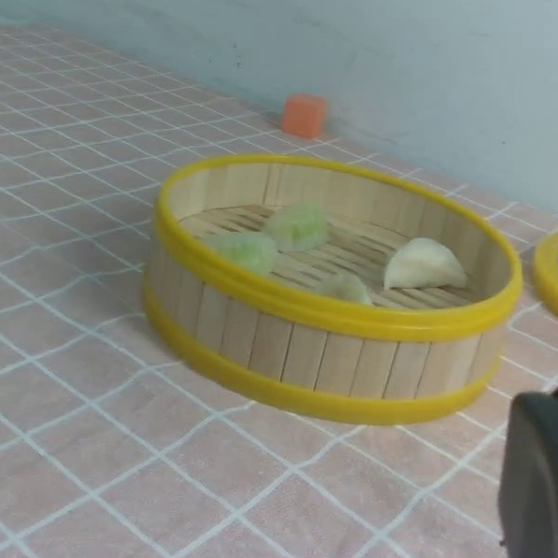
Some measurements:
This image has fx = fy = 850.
Width of the cream-white dumpling @ 425,265 please. (in centimeters) Leave out the unit. -> 3.2
Tell me the distance from the viewpoint to the cream-white dumpling @ 425,265. (in centimeters) Leave out the unit. -> 52.8
